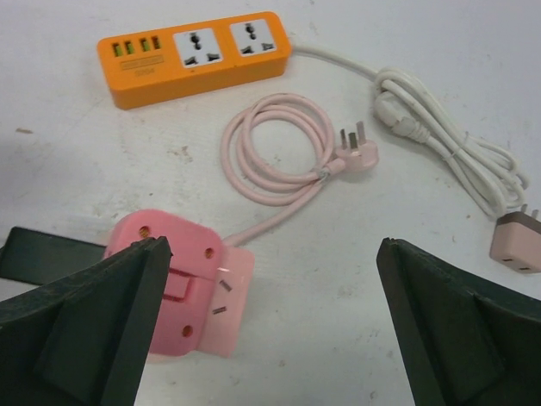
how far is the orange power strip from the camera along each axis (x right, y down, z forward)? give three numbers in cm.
(-7.2, -11.7, 31.0)
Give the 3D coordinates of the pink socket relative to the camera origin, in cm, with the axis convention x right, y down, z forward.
(-5.3, 4.2, 19.1)
